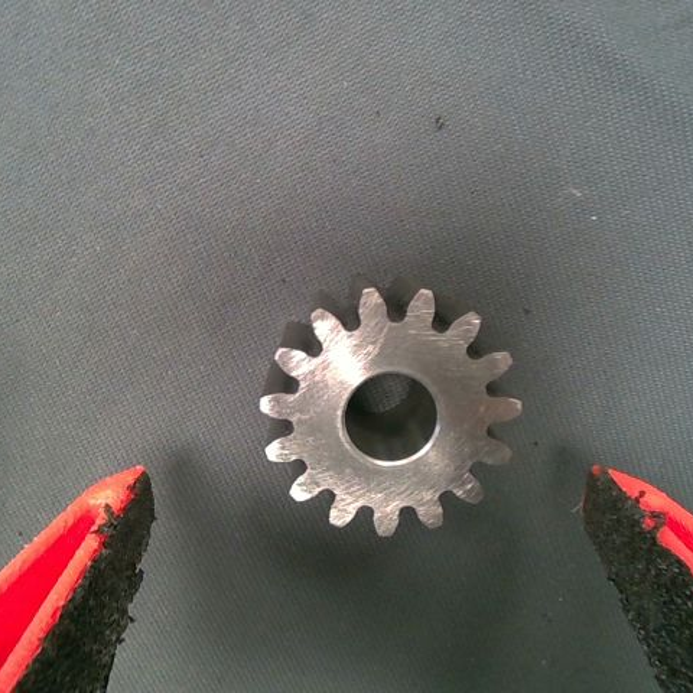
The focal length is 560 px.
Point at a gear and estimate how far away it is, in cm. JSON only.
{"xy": [389, 461], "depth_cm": 9.4}
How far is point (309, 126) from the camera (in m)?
0.102
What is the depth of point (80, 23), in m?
0.098
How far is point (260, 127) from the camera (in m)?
0.102
